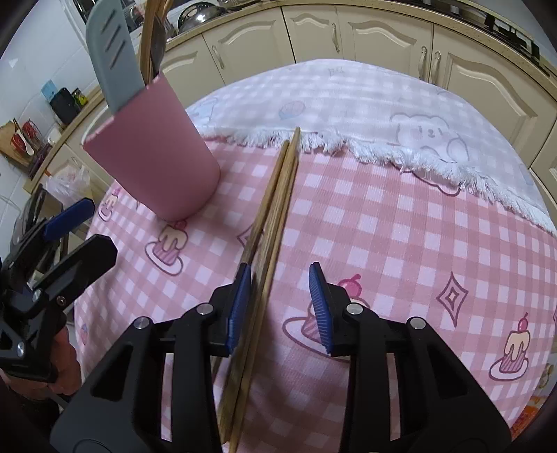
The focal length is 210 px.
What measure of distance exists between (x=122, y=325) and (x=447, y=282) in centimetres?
26.1

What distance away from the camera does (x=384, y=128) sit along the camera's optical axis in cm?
16.9

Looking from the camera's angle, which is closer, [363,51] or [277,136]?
[277,136]

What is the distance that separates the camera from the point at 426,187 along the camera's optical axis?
0.136 m

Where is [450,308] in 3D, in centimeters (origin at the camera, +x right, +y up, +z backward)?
(10.6, -5.9, -9.2)

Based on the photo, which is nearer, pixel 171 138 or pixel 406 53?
pixel 171 138

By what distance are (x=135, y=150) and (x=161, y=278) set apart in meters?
0.103

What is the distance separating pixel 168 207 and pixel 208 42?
100.9 centimetres

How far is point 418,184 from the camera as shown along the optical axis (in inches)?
5.46

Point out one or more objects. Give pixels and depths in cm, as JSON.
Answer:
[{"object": "pink checked tablecloth", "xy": [400, 227], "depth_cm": 12.8}, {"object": "loose chopsticks", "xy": [275, 216], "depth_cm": 15.2}]

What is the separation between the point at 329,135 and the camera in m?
0.176

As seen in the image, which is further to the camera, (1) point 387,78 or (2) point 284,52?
(2) point 284,52

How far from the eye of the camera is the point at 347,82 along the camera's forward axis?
221mm

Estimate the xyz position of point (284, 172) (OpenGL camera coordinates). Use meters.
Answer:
(0.003, 0.034, -0.170)

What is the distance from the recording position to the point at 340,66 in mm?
246

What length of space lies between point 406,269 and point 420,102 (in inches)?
7.40

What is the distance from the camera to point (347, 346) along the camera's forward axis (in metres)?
0.066

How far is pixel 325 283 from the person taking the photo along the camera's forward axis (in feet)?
0.324
